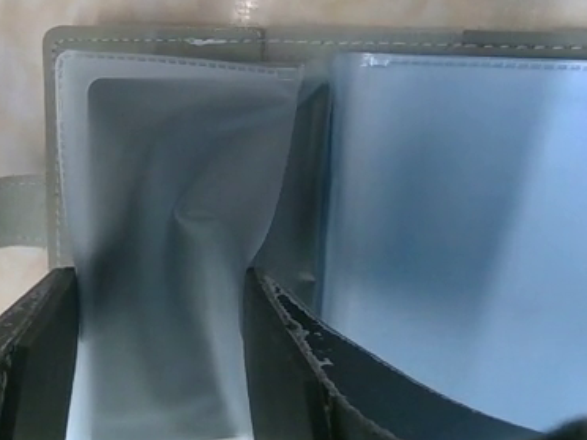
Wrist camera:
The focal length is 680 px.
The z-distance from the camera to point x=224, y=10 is 16.5 cm.
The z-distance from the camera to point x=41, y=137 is 19.7 cm.
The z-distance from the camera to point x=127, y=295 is 14.3 cm.
